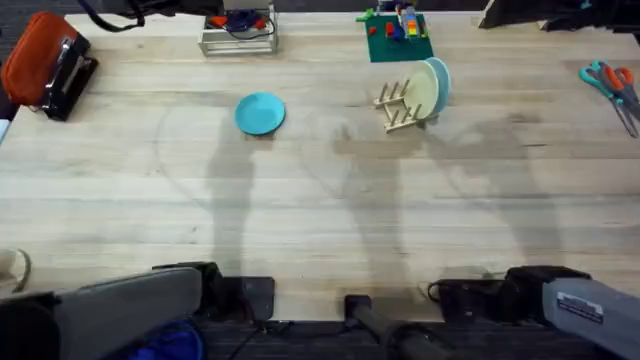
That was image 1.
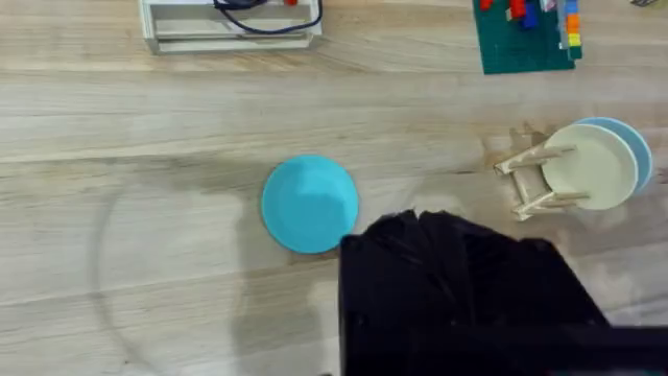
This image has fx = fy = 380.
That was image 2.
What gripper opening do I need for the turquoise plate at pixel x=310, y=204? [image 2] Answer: Probably around 11.7 centimetres.
